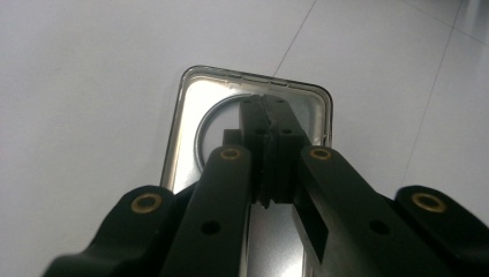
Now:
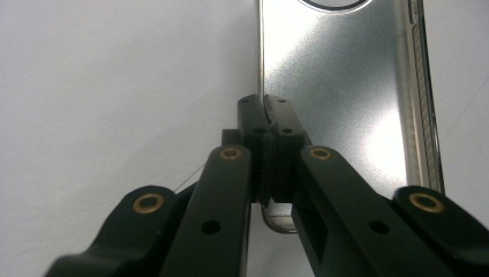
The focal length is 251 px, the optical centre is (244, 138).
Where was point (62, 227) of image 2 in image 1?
out of view
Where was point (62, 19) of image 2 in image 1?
out of view
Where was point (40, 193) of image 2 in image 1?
out of view
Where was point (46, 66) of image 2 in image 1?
out of view
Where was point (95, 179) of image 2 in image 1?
out of view
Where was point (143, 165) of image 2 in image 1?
out of view
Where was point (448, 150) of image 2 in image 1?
hidden
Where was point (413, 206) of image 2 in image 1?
on the gripper
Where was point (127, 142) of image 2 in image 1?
out of view
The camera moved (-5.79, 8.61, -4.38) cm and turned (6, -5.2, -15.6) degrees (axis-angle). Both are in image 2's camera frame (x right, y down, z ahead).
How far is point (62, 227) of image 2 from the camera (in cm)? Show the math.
Same point in image 1: out of view, so can't triangulate
Depth ≈ 12.3 cm
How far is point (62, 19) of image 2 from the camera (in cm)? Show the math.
Same point in image 1: out of view, so can't triangulate
Depth ≈ 15.9 cm
